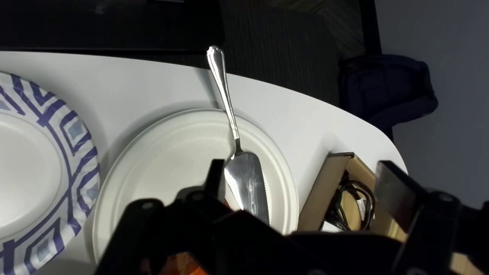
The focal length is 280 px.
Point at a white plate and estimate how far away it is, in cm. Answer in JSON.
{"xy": [50, 180], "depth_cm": 22.8}
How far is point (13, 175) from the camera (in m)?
0.216
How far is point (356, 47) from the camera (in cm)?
153.4
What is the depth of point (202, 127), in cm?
28.7
